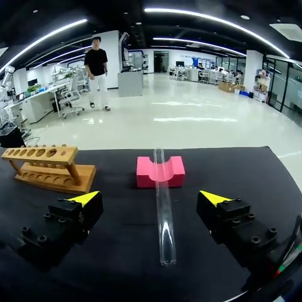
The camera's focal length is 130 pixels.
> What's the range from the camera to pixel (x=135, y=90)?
Approx. 3381 millimetres
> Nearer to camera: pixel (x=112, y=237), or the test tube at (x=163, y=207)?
Pixel (x=112, y=237)
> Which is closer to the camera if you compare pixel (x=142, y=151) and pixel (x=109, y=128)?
Pixel (x=142, y=151)
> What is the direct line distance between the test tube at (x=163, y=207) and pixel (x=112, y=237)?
Approx. 90 millimetres
